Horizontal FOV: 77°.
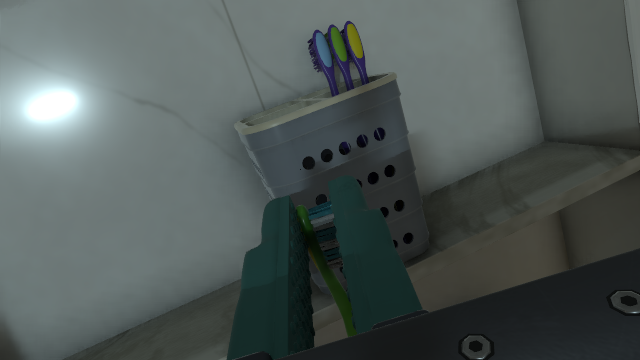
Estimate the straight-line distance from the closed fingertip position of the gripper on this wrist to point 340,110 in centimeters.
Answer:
11.6

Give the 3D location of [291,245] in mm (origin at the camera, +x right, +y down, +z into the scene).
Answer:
(-9, 20, 121)

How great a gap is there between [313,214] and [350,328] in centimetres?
5.4

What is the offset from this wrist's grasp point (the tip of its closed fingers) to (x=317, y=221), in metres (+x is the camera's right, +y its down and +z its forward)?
(0.000, 0.004, -0.006)

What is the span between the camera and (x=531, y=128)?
430mm

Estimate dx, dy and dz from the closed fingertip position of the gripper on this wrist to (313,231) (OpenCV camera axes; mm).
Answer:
(-1, 8, -6)

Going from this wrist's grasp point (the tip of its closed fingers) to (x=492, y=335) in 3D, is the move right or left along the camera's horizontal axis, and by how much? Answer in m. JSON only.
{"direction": "right", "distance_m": 0.025}

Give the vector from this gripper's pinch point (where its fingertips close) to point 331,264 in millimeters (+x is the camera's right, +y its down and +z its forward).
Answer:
(6, 21, 2)

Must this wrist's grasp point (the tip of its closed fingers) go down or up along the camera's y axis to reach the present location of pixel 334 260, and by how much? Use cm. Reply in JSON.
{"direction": "down", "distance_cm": 1.9}

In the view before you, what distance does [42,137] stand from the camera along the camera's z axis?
30.9 cm

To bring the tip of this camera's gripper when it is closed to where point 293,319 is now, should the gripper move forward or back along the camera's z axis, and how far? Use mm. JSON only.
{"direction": "back", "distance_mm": 56}

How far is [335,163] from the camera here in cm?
26.1

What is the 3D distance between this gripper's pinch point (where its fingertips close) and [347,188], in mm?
21

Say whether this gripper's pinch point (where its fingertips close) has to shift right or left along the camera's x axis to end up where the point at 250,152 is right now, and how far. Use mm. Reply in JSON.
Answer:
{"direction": "left", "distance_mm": 49}

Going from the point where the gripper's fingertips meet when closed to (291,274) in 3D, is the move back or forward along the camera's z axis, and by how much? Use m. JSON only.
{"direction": "back", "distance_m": 0.043}

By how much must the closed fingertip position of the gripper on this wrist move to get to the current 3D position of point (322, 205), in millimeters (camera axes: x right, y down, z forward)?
(2, -2, -3)

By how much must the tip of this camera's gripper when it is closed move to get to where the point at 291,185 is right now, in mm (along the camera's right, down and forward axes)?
(-17, -8, 106)

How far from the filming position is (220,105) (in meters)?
0.340
